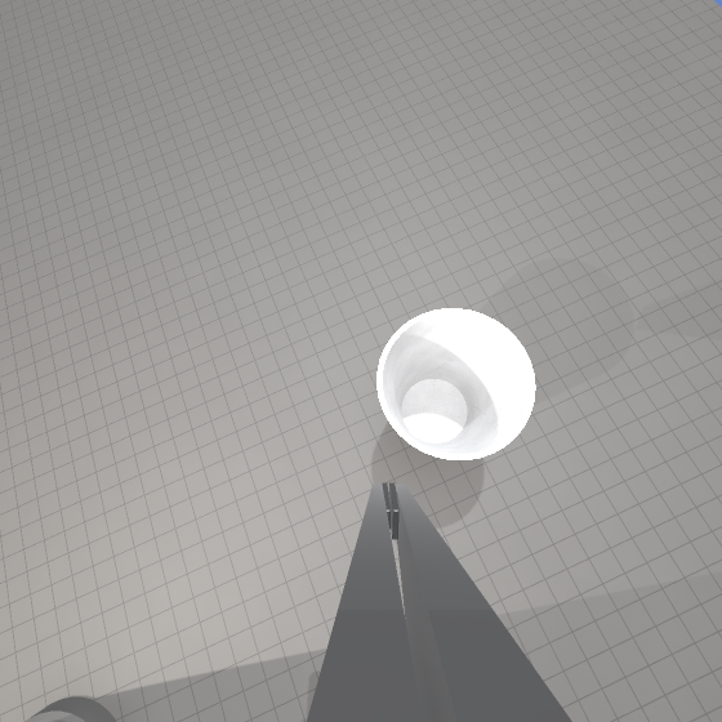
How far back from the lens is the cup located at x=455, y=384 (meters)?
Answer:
Roughly 0.307m from the viewpoint.
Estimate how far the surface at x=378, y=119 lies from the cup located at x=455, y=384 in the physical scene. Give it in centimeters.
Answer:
It's about 29.5cm.
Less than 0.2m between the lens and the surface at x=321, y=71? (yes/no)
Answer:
No
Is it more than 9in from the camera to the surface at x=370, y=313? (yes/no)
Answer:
Yes
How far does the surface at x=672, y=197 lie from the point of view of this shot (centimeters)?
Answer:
34.6cm or so.
